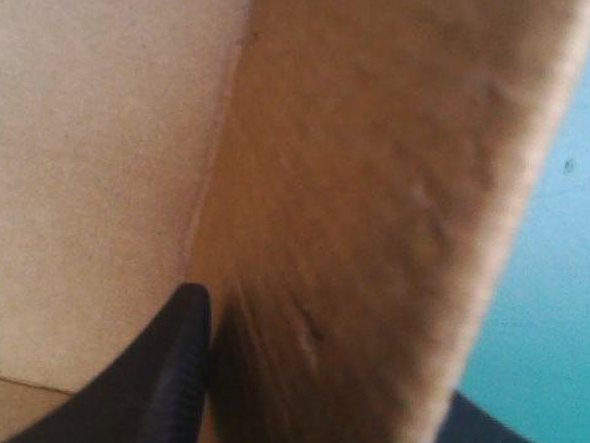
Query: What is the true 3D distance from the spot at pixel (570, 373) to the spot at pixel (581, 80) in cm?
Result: 9.6cm
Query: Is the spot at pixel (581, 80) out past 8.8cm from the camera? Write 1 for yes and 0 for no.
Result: 1
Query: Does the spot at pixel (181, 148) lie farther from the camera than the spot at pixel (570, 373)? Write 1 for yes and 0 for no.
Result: 0
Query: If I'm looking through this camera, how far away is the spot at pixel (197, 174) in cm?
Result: 18.4cm
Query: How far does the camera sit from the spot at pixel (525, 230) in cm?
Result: 19.8cm
